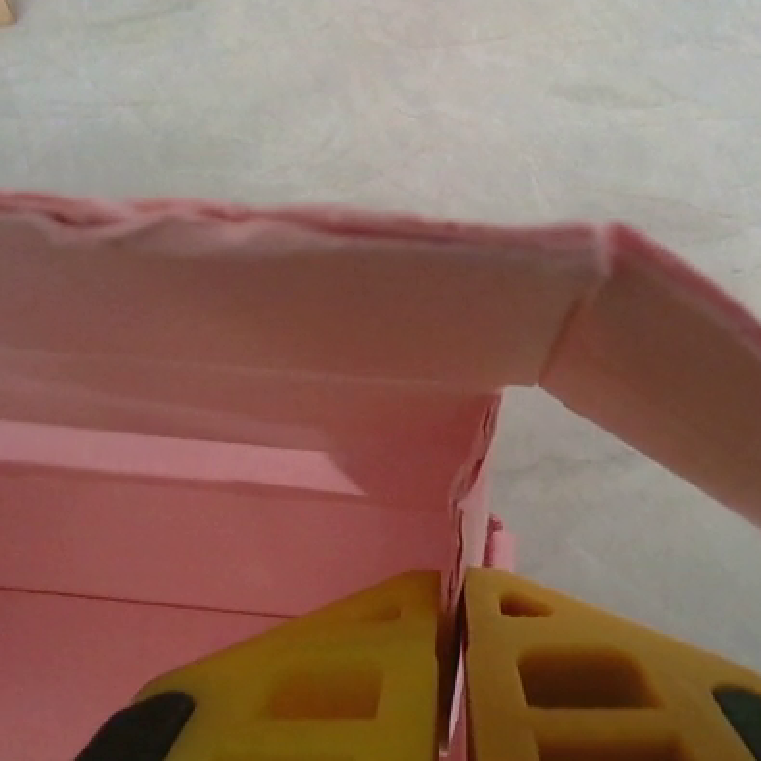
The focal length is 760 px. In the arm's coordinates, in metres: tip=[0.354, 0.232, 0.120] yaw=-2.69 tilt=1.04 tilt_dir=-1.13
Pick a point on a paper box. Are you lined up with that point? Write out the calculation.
Paper box: at (37, 436)
Spot straight below the gripper: (443, 717)
Error right in the picture: about -0.072 m
Error up in the picture: about 0.035 m
Picture right, in the arm's axes = (cos(yaw), sin(yaw)) = (cos(-2.69), sin(-2.69)) = (-0.900, -0.436)
Picture up, in the arm's axes = (-sin(yaw), cos(yaw)) = (0.436, -0.900)
Move = error right * picture right + error up * picture up = -0.072 * (-0.900, -0.436) + 0.035 * (0.436, -0.900) = (0.080, 0.000) m
Goal = tip + move = (0.354, 0.232) + (0.080, 0.000) = (0.434, 0.232) m
Length of the move = sqrt(0.080^2 + 0.000^2) = 0.080 m
Lined up (within 0.02 m)? 0.080 >= 0.02, so no
